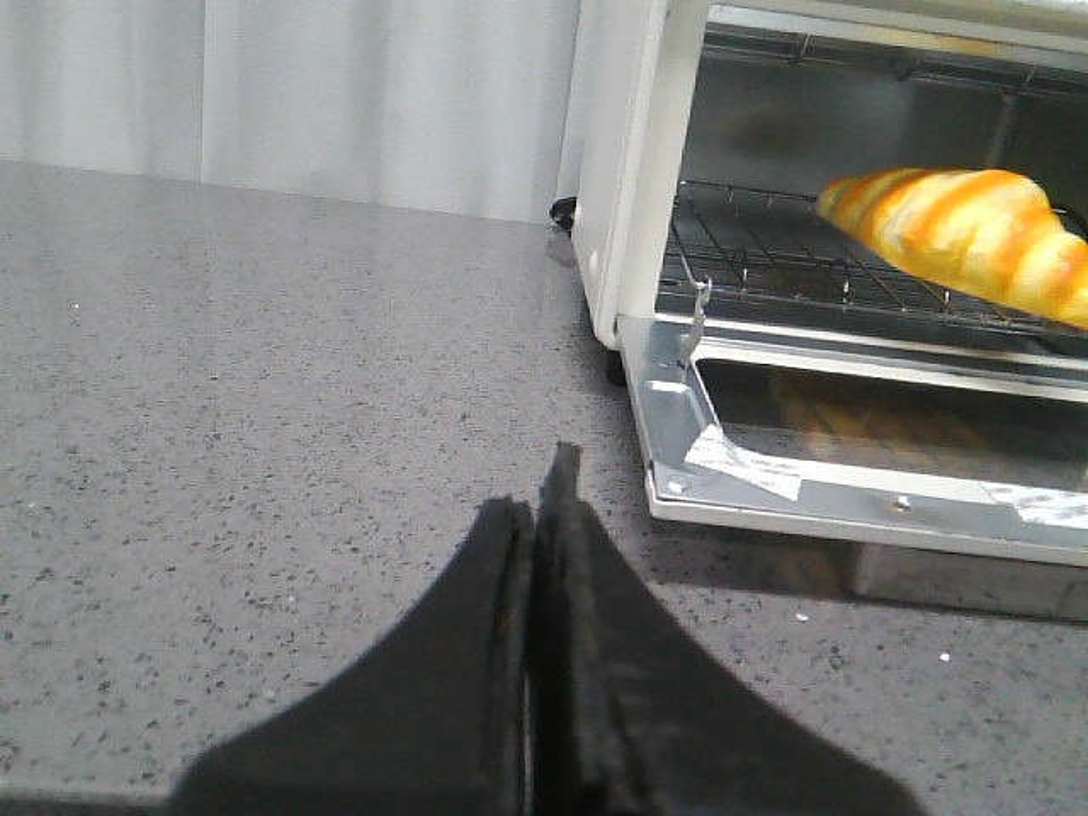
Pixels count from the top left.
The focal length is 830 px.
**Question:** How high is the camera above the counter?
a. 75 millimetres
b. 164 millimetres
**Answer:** b. 164 millimetres

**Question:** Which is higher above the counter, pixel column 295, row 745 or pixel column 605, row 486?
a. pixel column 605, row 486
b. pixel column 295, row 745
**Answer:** b. pixel column 295, row 745

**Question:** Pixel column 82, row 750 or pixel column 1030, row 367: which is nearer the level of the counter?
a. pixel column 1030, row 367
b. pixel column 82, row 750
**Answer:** b. pixel column 82, row 750

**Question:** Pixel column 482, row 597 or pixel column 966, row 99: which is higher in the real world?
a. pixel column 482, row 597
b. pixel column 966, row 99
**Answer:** b. pixel column 966, row 99

